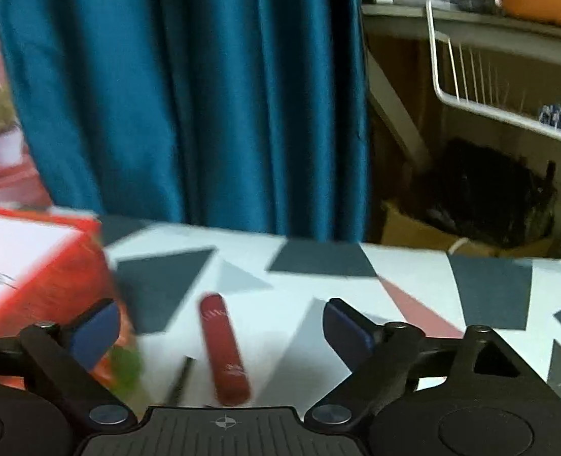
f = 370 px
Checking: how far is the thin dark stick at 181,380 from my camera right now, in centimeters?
26.1 cm
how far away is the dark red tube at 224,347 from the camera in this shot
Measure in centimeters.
26.9 cm
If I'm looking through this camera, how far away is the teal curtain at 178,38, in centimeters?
40.1 cm
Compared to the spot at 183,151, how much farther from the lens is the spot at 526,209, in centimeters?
21.1 cm
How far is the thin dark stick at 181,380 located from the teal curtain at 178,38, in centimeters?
37.4 cm
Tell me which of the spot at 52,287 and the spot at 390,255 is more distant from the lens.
the spot at 390,255
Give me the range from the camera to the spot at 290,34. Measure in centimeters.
43.8 cm
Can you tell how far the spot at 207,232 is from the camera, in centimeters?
47.1 cm
